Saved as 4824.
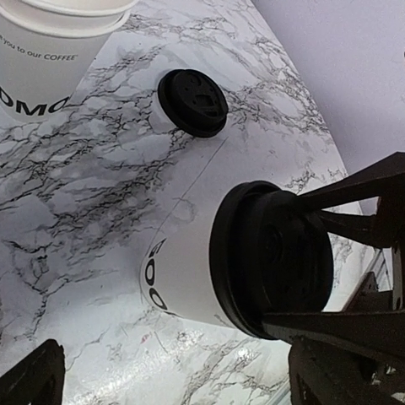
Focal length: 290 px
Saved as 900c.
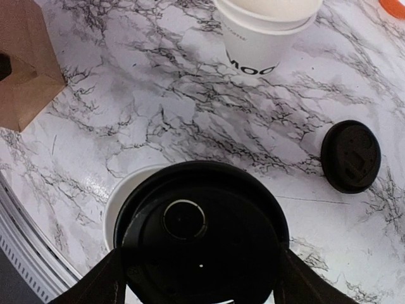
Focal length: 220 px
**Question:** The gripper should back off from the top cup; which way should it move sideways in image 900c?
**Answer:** left

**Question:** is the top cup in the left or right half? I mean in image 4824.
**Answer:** left

